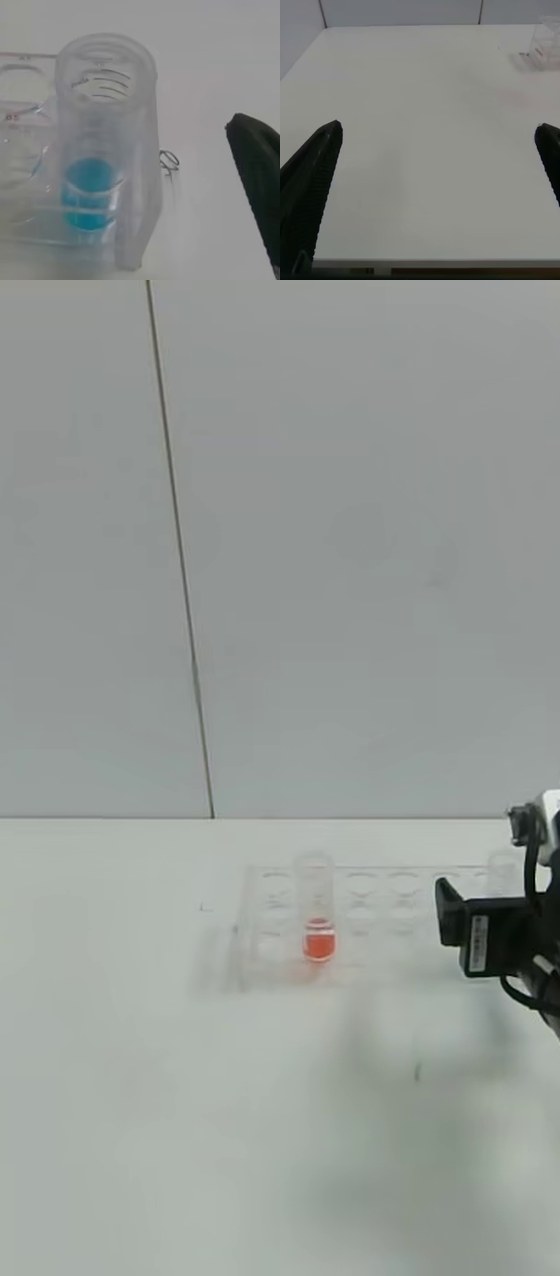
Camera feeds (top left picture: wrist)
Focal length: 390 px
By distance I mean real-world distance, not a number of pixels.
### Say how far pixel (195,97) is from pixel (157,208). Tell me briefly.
Straight line: 0.091 m.

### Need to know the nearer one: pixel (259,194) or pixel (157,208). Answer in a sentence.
That would be pixel (259,194).

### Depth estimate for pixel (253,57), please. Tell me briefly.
About 0.313 m.

